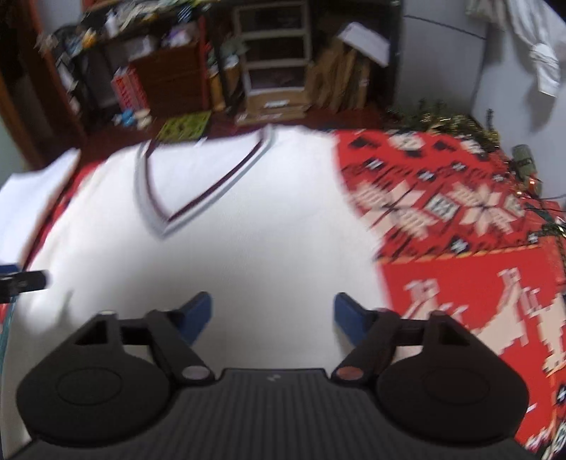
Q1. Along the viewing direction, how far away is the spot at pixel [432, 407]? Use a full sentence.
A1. Relative to the camera, the spot at pixel [432, 407] sits at a depth of 37 millimeters.

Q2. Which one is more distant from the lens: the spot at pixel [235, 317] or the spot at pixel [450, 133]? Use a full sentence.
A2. Comparing the spot at pixel [235, 317] with the spot at pixel [450, 133], the object at greater depth is the spot at pixel [450, 133].

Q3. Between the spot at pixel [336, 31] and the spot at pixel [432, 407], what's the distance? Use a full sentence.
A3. The Euclidean distance from the spot at pixel [336, 31] to the spot at pixel [432, 407] measures 1565 millimeters.

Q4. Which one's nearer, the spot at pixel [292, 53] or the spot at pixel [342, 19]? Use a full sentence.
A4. Looking at the spot at pixel [292, 53] and the spot at pixel [342, 19], what sits nearer the lens is the spot at pixel [342, 19].

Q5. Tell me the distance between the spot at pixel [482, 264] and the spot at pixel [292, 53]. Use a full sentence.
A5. The distance separating the spot at pixel [482, 264] and the spot at pixel [292, 53] is roughly 1635 millimeters.

